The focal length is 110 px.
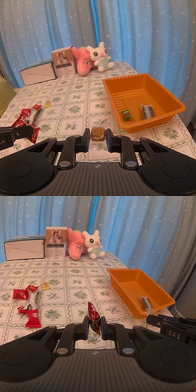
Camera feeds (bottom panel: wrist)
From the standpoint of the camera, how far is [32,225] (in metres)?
0.72

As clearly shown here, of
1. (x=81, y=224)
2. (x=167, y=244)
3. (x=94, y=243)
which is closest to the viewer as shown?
(x=94, y=243)

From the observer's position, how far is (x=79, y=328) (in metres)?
0.10

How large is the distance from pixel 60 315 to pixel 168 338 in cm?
31.8

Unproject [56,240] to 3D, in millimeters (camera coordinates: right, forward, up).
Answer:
(-244, 586, 319)

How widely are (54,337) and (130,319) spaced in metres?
0.33

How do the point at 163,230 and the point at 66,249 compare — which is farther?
the point at 163,230

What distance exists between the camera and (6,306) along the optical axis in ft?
0.97

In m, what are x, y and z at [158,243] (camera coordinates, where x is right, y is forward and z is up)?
(0.601, 0.909, 0.491)

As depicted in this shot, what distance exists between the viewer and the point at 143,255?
952mm

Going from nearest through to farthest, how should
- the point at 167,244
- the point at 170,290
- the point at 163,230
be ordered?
the point at 163,230
the point at 167,244
the point at 170,290

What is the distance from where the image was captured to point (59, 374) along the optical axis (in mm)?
41

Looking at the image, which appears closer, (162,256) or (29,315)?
(29,315)

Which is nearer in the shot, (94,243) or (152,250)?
(94,243)

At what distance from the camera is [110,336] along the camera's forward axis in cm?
9.6

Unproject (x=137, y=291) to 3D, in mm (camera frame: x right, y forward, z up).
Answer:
(186, 513, 12)

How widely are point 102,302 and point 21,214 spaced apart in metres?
1.02

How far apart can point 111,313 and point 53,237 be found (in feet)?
1.76

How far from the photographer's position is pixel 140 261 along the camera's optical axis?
3.258 ft

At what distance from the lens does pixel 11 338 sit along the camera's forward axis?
227mm

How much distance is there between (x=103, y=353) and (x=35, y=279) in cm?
48.6

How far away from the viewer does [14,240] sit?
0.47 metres

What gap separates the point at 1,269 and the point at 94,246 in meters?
0.58
